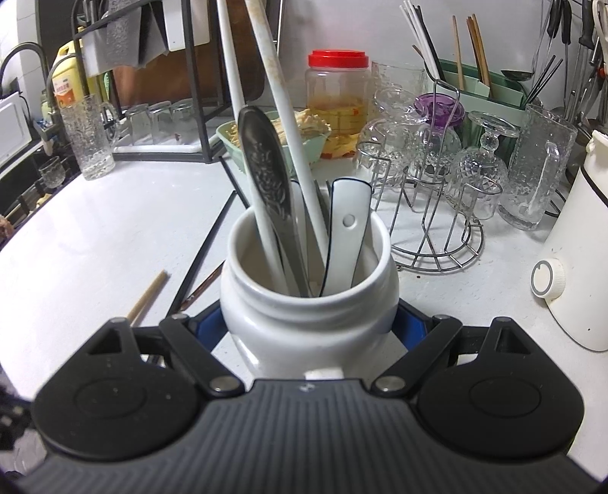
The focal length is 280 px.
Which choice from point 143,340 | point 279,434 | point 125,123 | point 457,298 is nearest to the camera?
point 279,434

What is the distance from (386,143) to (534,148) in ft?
0.61

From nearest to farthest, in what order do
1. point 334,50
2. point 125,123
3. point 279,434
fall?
point 279,434, point 334,50, point 125,123

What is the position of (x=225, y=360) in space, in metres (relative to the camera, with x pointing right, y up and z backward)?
(-0.062, -0.096, -0.192)

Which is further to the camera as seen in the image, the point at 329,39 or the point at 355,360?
the point at 329,39

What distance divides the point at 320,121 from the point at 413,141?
122mm

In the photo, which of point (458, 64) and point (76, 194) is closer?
point (458, 64)

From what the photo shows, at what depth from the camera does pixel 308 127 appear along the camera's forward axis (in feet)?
1.06

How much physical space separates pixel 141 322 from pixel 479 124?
0.38m

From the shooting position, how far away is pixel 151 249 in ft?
0.93

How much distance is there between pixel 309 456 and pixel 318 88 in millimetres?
421

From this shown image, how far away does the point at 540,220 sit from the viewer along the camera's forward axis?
11.22 inches

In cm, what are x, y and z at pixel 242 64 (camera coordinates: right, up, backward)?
(-10.7, 27.9, -39.6)

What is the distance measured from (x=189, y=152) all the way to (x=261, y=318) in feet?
1.38

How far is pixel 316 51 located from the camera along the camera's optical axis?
13.79 inches

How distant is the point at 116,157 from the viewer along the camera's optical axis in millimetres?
469

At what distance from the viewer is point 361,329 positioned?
0.296ft

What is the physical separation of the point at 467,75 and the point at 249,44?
1.168 feet

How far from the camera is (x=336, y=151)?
422 millimetres

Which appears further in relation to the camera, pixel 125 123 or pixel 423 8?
pixel 125 123

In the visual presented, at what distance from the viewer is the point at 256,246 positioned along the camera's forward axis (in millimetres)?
111

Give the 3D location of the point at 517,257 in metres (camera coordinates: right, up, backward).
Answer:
(0.248, -0.028, -0.265)

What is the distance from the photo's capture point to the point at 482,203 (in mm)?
266
